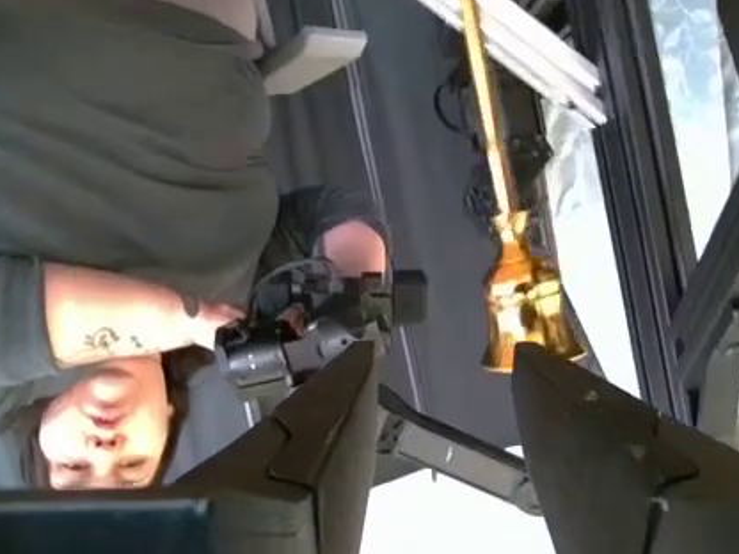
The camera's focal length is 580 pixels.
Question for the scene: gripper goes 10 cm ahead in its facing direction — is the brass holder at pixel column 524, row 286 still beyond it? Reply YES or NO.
NO

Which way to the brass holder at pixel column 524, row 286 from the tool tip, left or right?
right

